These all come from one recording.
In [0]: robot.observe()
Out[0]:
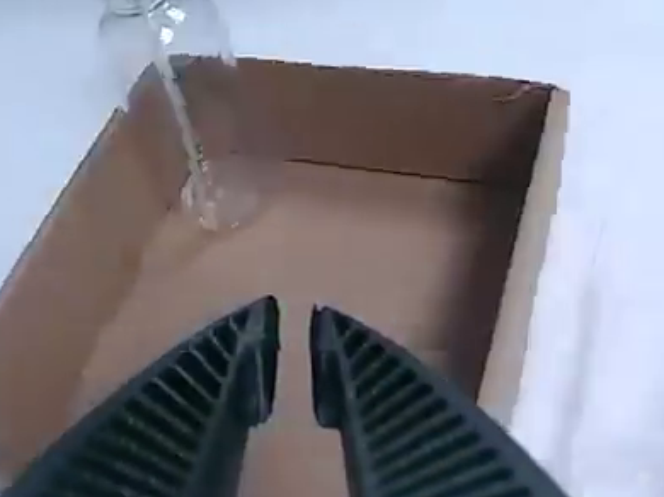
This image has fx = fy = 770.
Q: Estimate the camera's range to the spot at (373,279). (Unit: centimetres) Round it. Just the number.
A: 32
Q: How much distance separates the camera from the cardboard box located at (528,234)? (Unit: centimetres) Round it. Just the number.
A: 26
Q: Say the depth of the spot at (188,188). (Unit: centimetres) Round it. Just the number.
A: 31
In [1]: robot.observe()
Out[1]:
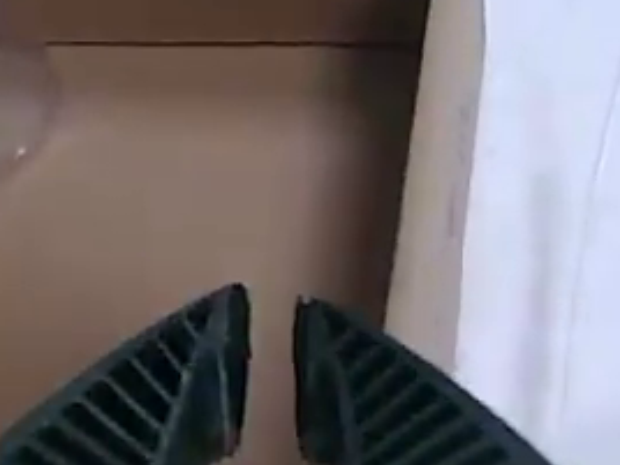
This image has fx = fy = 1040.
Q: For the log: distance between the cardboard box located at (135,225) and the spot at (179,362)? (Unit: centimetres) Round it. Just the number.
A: 16
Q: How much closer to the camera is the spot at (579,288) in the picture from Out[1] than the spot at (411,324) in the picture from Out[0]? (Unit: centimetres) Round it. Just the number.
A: 5
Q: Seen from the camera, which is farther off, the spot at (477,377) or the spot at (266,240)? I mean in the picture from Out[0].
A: spot at (266,240)
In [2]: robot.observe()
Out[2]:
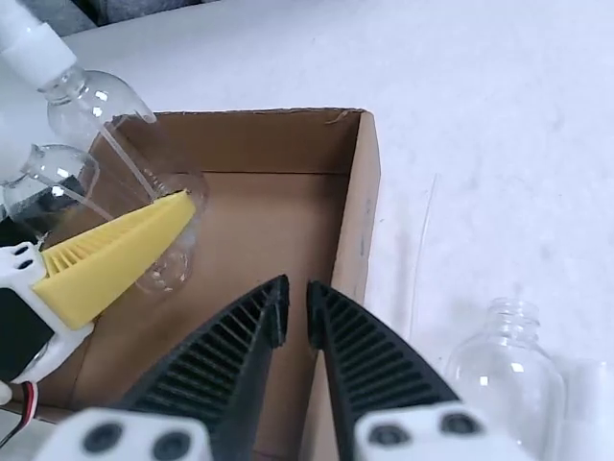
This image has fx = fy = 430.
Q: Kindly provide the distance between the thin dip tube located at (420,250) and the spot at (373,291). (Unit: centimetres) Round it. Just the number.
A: 4
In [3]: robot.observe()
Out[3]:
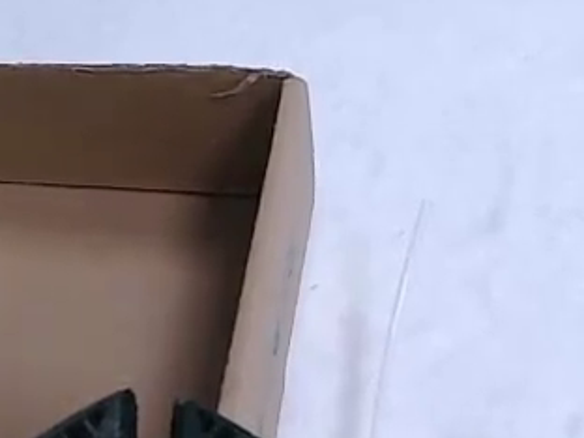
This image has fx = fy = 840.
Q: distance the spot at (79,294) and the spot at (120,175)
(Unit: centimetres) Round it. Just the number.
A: 5
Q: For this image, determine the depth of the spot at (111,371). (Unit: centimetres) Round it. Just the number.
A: 28
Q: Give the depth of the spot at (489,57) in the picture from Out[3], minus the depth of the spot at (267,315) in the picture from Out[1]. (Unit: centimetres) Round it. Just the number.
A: 9
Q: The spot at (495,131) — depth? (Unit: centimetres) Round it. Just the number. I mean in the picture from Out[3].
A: 34
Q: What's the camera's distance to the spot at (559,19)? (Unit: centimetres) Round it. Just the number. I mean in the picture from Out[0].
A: 42
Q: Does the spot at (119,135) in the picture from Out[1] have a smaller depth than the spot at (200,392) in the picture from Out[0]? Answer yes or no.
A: no
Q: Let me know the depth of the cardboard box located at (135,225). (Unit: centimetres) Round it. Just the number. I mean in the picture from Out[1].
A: 29
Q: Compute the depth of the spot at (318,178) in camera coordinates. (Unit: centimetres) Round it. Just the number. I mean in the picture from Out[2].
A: 31
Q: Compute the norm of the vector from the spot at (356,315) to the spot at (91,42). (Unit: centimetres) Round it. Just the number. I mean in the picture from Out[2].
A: 50
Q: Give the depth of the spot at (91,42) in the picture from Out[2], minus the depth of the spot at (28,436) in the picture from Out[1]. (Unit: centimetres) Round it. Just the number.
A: 37
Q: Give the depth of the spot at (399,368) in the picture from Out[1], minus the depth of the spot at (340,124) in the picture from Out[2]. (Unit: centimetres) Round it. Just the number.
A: -13
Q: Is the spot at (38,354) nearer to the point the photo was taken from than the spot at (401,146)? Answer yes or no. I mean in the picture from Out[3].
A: yes
